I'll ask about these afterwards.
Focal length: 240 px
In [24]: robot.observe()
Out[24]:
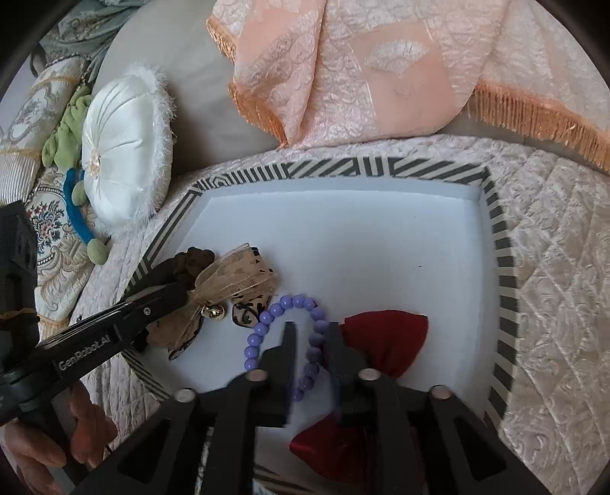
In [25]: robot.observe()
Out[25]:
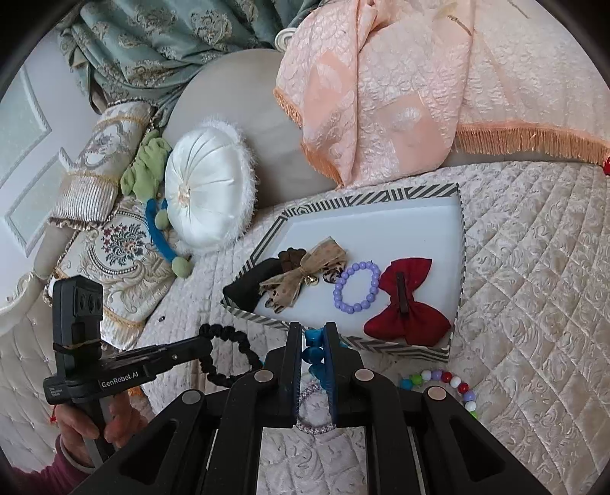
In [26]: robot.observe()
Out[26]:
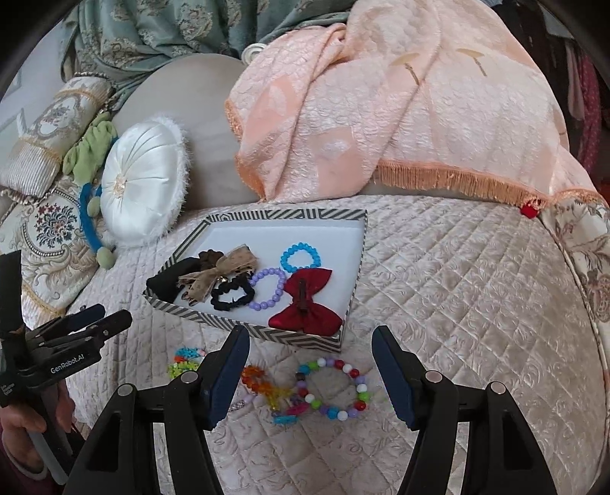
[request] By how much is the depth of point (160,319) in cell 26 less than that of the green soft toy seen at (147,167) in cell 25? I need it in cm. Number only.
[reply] 36.9
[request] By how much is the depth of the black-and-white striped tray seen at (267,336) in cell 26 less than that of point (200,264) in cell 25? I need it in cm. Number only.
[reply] 39.0
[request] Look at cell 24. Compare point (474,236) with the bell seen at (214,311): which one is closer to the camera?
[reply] point (474,236)
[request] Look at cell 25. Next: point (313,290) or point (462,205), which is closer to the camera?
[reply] point (462,205)
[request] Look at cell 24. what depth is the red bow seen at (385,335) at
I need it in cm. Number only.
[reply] 11.5
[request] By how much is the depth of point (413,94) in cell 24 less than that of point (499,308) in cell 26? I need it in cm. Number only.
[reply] 3.7
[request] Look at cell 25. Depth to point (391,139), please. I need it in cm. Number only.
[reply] 36.2
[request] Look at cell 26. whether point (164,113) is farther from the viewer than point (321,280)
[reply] Yep.
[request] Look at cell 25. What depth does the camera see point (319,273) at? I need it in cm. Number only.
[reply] 33.0
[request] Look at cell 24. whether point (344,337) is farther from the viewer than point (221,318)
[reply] Nope.
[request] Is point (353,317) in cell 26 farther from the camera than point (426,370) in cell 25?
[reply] Yep.
